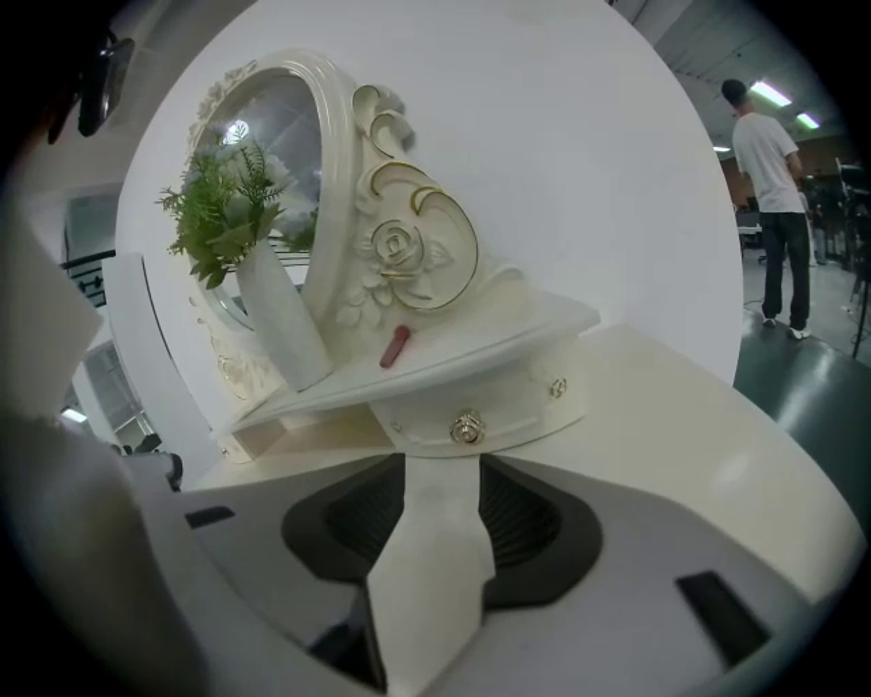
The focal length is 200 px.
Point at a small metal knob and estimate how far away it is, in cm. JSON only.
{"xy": [467, 432], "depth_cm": 14.0}
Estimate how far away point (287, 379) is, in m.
0.224
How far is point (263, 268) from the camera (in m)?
0.187
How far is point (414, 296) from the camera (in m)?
0.233
